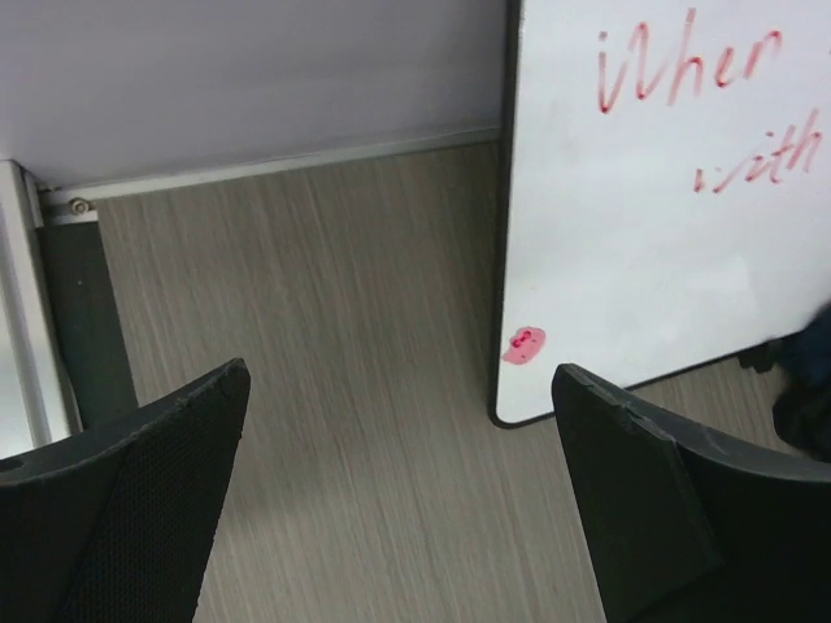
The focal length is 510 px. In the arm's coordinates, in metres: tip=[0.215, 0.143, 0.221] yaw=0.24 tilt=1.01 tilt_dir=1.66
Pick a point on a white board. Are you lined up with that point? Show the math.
White board: at (656, 262)
Going straight down, the gripper lands at: (333, 375)
Offset right in the picture ≈ 0.184 m
Offset up in the picture ≈ 0.068 m
Picture right, in the arm's axes = (cos(yaw), sin(yaw)) = (cos(0.24), sin(0.24)) = (0.971, 0.238)
Picture up, in the arm's axes = (-sin(yaw), cos(yaw)) = (-0.238, 0.971)
Move = offset right × picture right + offset up × picture up = 0.184 × (0.971, 0.238) + 0.068 × (-0.238, 0.971) = (0.162, 0.110) m
Target = tip + move = (0.215, 0.143) + (0.162, 0.110) = (0.377, 0.253) m
Distance to move = √(0.162² + 0.110²) = 0.196 m
Lined up (within 0.02 m)? 0.196 ≥ 0.02, so no
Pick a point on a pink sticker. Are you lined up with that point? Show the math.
Pink sticker: at (526, 343)
Going straight down, the gripper lands at: (333, 375)
Offset right in the picture ≈ 0.109 m
Offset up in the picture ≈ 0.019 m
Picture right, in the arm's axes = (cos(yaw), sin(yaw)) = (cos(0.24), sin(0.24)) = (0.971, 0.238)
Picture up, in the arm's axes = (-sin(yaw), cos(yaw)) = (-0.238, 0.971)
Move = offset right × picture right + offset up × picture up = 0.109 × (0.971, 0.238) + 0.019 × (-0.238, 0.971) = (0.101, 0.044) m
Target = tip + move = (0.215, 0.143) + (0.101, 0.044) = (0.316, 0.187) m
Distance to move = √(0.101² + 0.044²) = 0.110 m
Lined up (within 0.02 m)? 0.110 ≥ 0.02, so no
